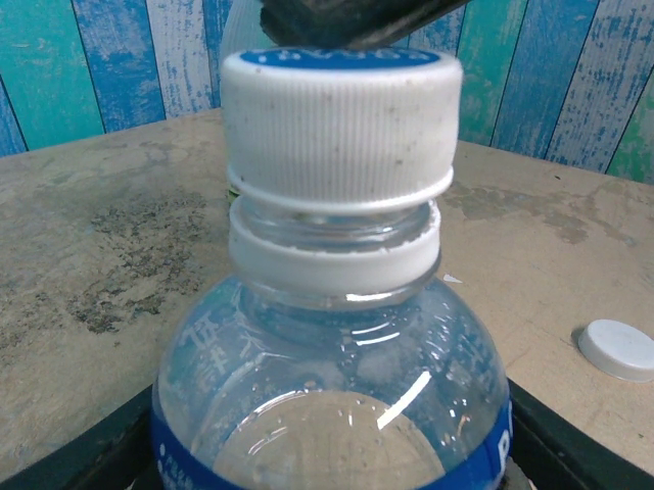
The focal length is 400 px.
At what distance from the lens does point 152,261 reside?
0.29 m

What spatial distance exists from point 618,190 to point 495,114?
0.21 m

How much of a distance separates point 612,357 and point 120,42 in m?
0.61

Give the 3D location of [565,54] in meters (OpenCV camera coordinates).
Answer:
(0.311, -0.251, 0.518)

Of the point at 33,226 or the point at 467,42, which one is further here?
the point at 467,42

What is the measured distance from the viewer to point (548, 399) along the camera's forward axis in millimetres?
206

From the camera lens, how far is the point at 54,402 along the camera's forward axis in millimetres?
187

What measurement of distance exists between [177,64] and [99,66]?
11.7 centimetres

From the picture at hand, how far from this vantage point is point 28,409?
7.20 inches

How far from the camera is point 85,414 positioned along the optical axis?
0.18 m

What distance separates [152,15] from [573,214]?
1.881ft

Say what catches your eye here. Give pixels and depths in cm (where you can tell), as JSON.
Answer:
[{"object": "held bottle", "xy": [342, 265]}, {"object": "blue label", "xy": [474, 467], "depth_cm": 5.8}]

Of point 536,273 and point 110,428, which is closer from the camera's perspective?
point 110,428

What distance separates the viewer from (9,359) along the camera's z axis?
0.21 metres

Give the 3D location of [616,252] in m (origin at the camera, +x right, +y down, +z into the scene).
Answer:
(0.246, 0.006, 0.337)

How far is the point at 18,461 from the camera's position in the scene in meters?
0.16

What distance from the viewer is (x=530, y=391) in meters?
0.21
